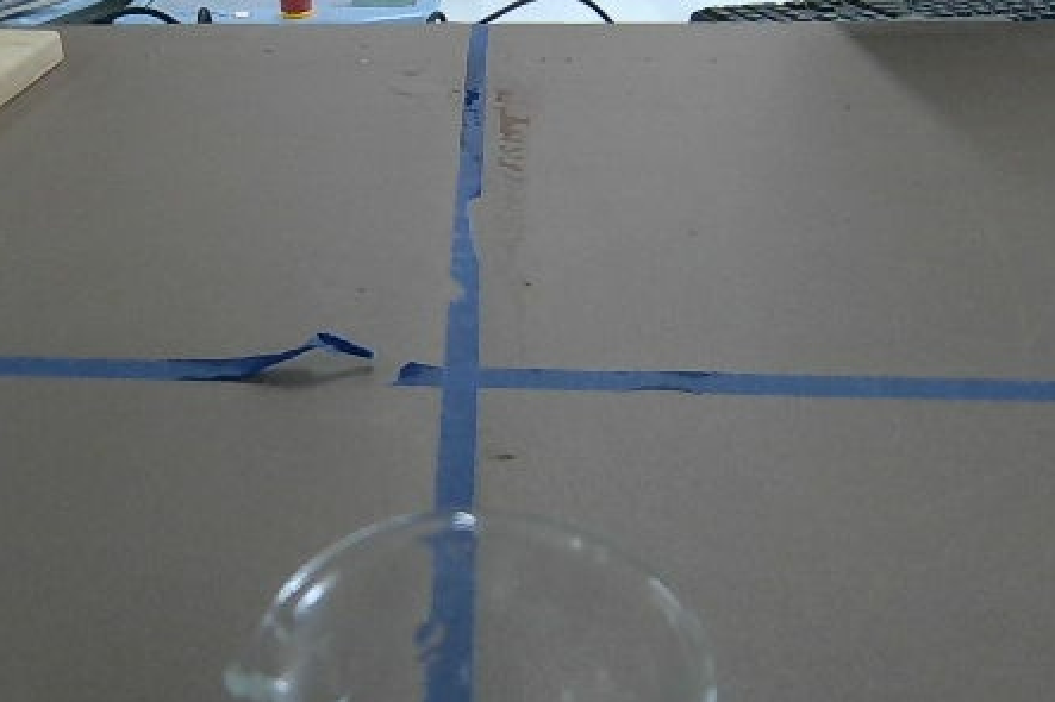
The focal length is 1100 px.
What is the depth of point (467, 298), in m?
0.36
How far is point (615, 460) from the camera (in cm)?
27.8
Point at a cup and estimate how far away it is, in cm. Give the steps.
Position in the image: (475, 667)
Opposite edges: (227, 674), (713, 674)
Apparent size = 713 - 227 = 486 px
Physical size ≈ 9.2 cm
Distance = focal length × physical size / apparent size = 1100 × 9.2 / 486 = 20.8 cm
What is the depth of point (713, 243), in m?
0.39
